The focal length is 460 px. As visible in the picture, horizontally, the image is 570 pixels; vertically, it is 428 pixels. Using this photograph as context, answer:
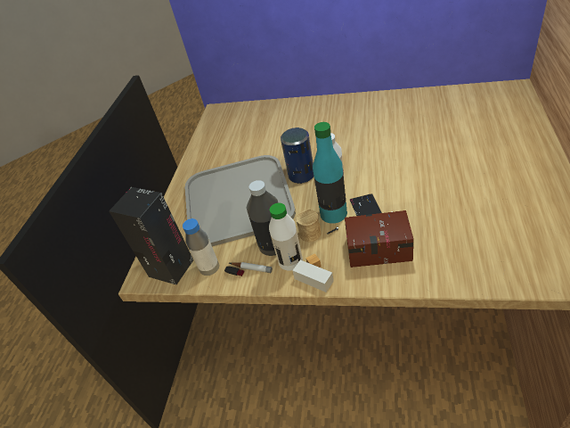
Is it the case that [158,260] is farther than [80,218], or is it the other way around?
[80,218]

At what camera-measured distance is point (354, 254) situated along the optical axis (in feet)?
2.86

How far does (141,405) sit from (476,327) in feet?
3.73

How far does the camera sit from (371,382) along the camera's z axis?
1.50 metres

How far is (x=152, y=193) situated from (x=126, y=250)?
0.56m

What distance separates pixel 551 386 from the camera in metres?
1.14

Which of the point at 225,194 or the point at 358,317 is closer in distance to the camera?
the point at 225,194

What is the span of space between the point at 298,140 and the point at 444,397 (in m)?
0.96

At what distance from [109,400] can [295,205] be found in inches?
42.81

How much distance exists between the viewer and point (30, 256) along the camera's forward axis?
0.98 meters

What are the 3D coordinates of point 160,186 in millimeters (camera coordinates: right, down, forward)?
(-426, -93, 1566)

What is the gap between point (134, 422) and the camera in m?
1.54

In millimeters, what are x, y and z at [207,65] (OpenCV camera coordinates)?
(-230, -443, 1364)

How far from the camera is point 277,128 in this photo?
50.91 inches

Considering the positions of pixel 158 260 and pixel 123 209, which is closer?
pixel 123 209

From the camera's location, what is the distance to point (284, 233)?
84.8 cm

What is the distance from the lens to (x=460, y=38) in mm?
1208
